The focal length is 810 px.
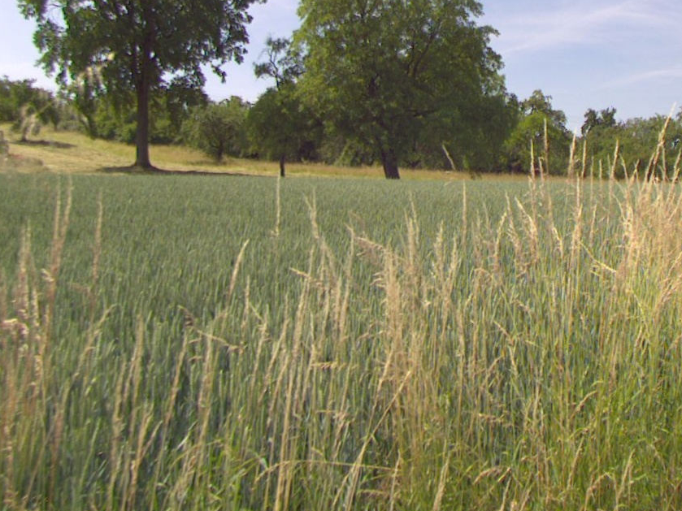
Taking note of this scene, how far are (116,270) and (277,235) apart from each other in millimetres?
2983

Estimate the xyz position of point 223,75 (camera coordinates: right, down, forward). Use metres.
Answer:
(-8.67, -13.01, 60.61)

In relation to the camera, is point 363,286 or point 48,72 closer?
point 363,286

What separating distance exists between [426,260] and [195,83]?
48430 mm

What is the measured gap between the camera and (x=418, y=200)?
12543 millimetres

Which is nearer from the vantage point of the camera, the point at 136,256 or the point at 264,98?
the point at 136,256

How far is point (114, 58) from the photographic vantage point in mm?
49580

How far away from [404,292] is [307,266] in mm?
723

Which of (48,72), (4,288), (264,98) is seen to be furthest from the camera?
(48,72)

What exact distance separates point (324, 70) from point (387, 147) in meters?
5.57

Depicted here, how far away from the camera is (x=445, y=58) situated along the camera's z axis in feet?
178

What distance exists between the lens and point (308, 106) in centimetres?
4898

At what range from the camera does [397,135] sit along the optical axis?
1857 inches

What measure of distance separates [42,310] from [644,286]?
10.2 feet

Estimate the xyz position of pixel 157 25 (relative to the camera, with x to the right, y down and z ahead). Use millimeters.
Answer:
(-11930, -14499, 53043)

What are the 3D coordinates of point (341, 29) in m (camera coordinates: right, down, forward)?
(0.01, -12.20, 44.74)

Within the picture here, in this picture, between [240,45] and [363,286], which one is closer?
[363,286]

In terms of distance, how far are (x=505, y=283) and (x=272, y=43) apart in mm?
48471

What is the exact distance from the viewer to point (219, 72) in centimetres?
6044

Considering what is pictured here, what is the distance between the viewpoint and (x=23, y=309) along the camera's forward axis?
4030 mm

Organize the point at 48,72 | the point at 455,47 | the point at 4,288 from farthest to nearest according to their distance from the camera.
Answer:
the point at 48,72 > the point at 455,47 > the point at 4,288

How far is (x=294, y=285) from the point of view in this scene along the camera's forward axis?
4.48 m

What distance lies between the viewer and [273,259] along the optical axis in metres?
5.70
